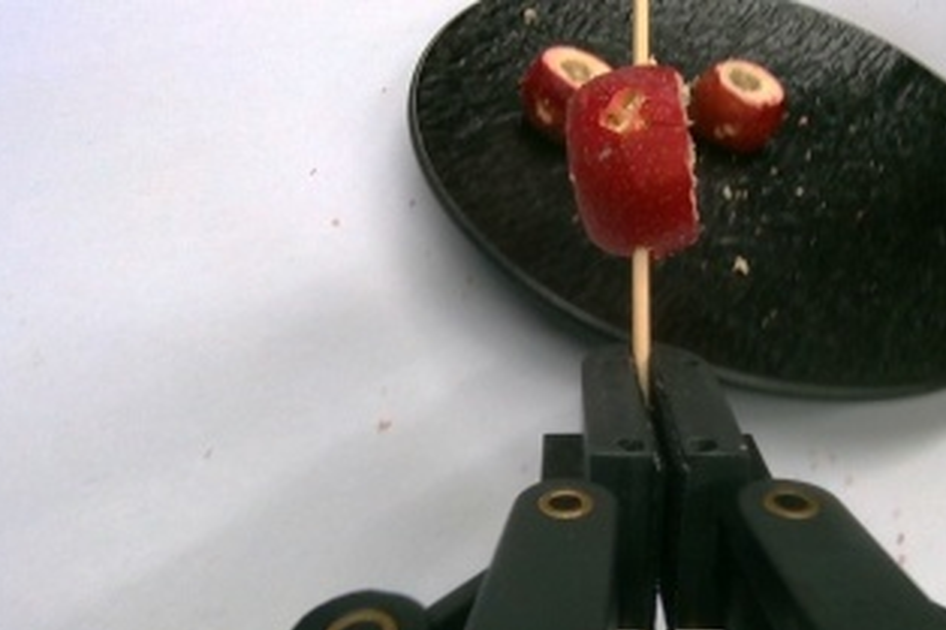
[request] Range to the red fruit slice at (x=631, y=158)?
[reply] 3.3in.
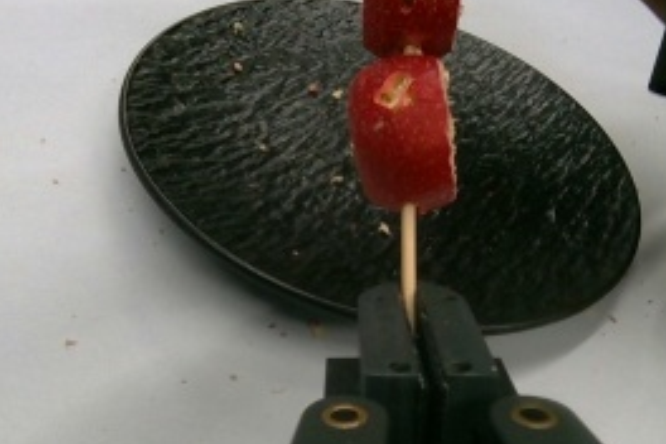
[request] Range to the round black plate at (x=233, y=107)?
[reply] 8.7in.
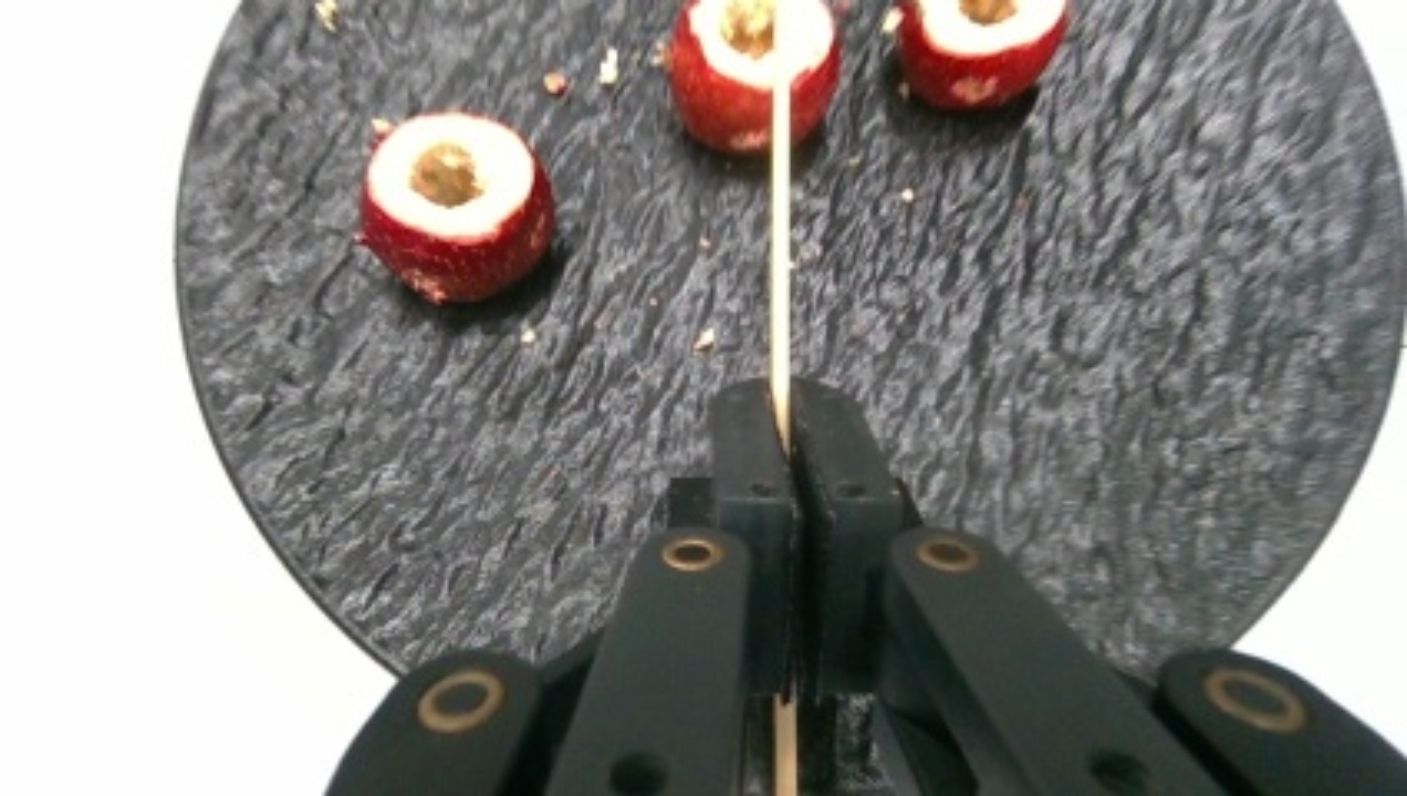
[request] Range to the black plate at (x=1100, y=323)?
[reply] 4.9in.
